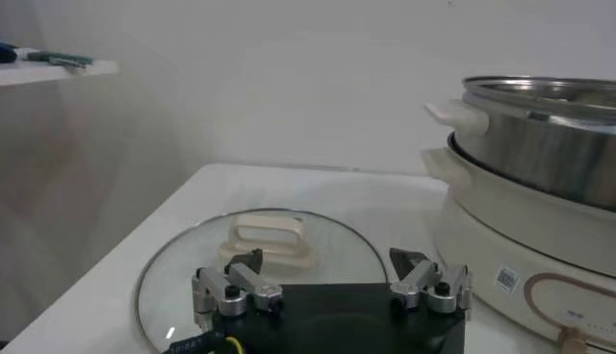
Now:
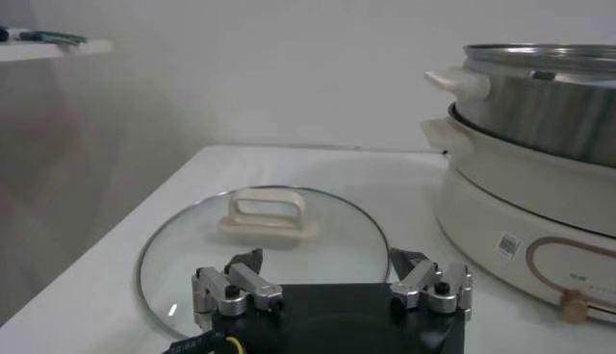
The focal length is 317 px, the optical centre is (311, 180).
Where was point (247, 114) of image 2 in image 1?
[248, 135]
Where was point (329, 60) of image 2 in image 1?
[330, 84]
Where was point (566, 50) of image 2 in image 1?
[562, 83]
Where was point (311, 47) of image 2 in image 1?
[313, 71]
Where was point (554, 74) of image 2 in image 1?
[549, 116]
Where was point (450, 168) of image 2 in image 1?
[449, 198]
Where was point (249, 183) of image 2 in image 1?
[249, 205]
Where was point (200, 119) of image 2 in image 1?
[202, 138]
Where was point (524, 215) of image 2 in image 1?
[521, 250]
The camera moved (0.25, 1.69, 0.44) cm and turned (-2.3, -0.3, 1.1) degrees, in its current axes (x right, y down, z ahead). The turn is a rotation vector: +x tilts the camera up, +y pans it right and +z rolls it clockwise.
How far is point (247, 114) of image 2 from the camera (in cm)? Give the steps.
Same point in image 1: (248, 135)
Lens distortion: small
With the camera's turn undone = (248, 135) rotated by (2.3, 0.3, -1.1) degrees = (248, 123)
Parallax in y = 123 - 114 = 9 px, too small to triangulate
Depth by eye ≈ 65.2 cm
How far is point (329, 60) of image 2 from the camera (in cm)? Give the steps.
Same point in image 1: (330, 84)
Lens distortion: small
With the camera's turn undone = (330, 84) rotated by (2.3, 0.3, -1.1) degrees = (330, 70)
Parallax in y = 70 - 60 = 10 px
Pixels from centre = 70 - 180 = -110 px
Depth = (focal length × move down - pixels from centre × move ahead) / parallax = (317 × 1.69 - (-110) × 0.44) / 10 = (535.73 - (-48.4)) / 10 = 584.13 / 10 = 58.4 cm
